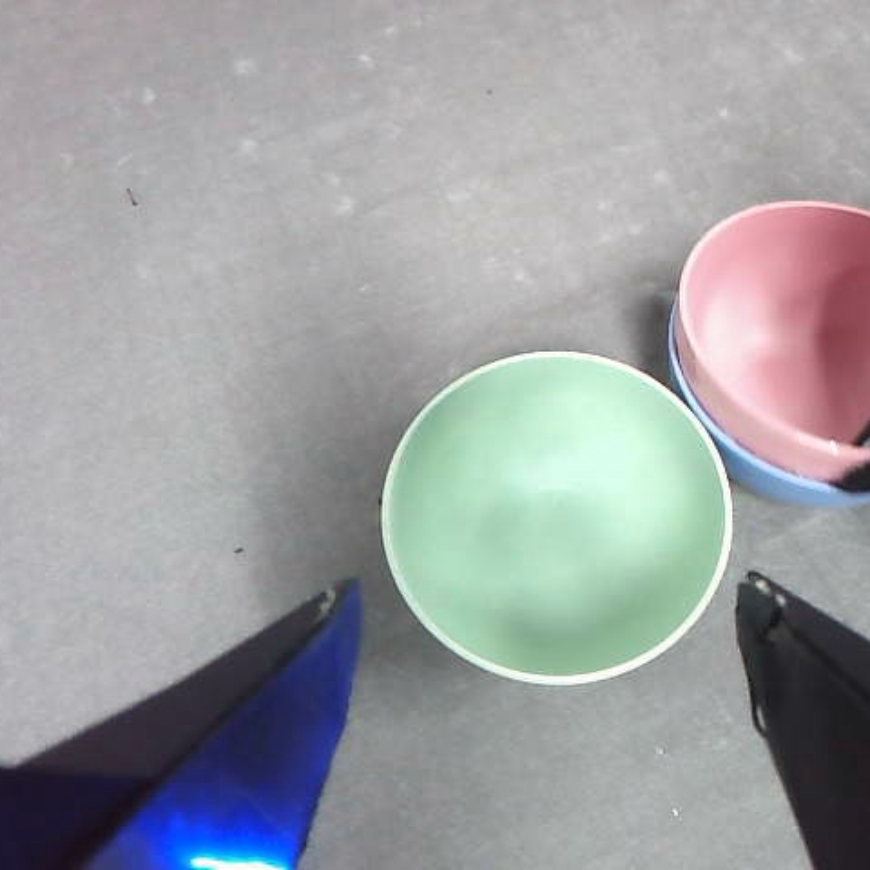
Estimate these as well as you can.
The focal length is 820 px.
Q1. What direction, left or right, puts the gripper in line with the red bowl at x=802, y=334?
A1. right

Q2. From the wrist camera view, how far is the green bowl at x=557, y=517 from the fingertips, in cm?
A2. 30.1 cm

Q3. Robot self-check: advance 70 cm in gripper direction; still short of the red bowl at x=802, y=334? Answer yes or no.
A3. no

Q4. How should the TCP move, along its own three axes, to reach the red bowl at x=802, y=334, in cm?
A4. 13.3 cm right, 3.2 cm down, 32.8 cm forward

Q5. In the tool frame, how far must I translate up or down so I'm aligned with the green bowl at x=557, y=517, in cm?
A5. 11.7 cm down

